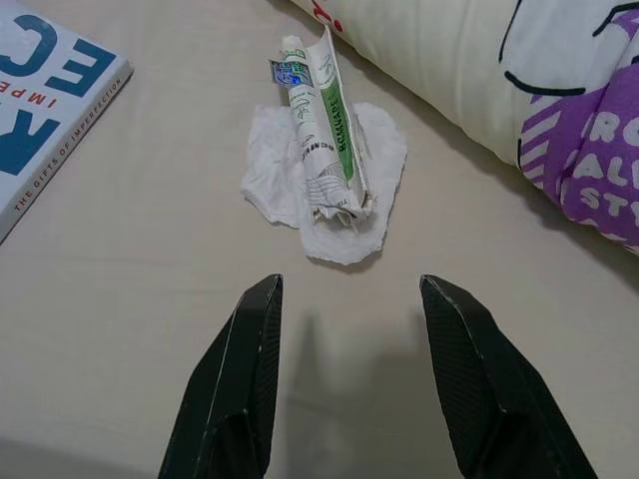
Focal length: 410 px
How far does the spot at (298, 355) lie from the point of view of this shot?
A) 8.0 cm
B) 3.9 cm
C) 16.5 cm
C)
How far does the crumpled white tissue at pixel (270, 169) lie from the point of view of this shot?
A) 20.8 cm
B) 86.8 cm
C) 53.9 cm
D) 33.5 cm
A)
How far does the spot at (312, 221) lie from the point of view of this shot?
A) 18.9 cm
B) 8.6 cm
C) 3.9 cm
A)
How far does the spot at (485, 437) lie from the point of view of this shot?
A) 2.2 cm
B) 13.1 cm
C) 4.0 cm
D) 7.2 cm
D)
How far does the spot at (112, 432) lie from the point of view of this shot?
A) 15.9 cm
B) 3.7 cm
C) 6.0 cm
D) 9.8 cm
A)
How far does the spot at (418, 163) lie from the point of view of this shot?
A) 29.1 cm
B) 20.7 cm
B)
